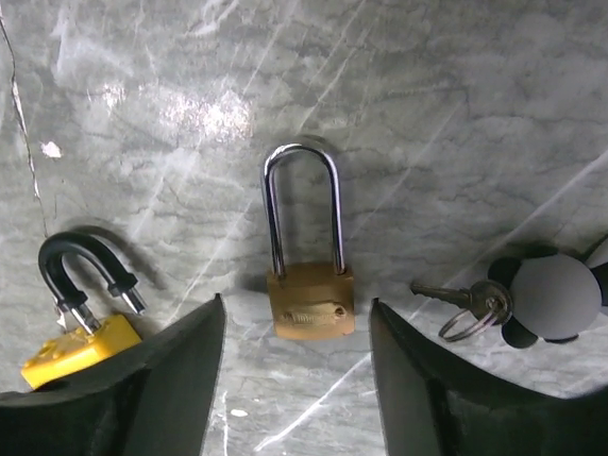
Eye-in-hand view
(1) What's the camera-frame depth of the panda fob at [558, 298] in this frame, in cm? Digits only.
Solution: 12.6
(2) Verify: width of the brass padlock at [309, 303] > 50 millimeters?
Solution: No
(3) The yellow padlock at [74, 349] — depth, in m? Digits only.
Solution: 0.163
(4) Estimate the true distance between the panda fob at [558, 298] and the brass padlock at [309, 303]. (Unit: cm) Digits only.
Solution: 7.9
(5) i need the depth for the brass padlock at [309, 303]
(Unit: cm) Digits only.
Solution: 14.7
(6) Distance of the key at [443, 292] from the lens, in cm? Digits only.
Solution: 14.4
